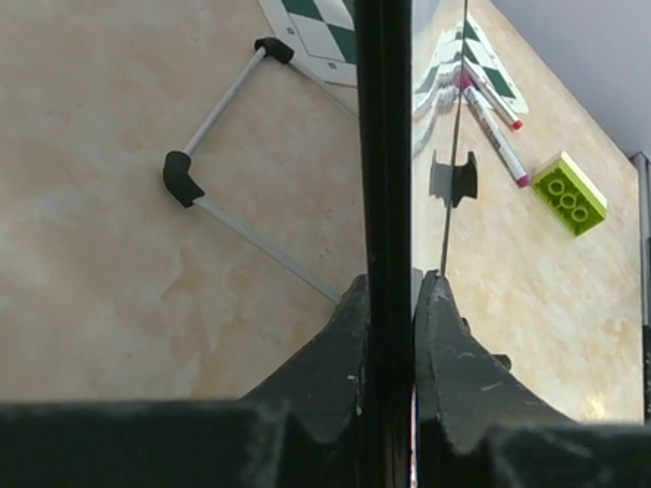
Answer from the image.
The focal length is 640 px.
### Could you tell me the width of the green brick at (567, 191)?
Roughly 4.0 cm.

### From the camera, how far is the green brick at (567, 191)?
That's 55.2 cm.

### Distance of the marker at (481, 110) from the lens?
Roughly 55.1 cm from the viewpoint.

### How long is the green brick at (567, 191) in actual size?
Approximately 6.9 cm.

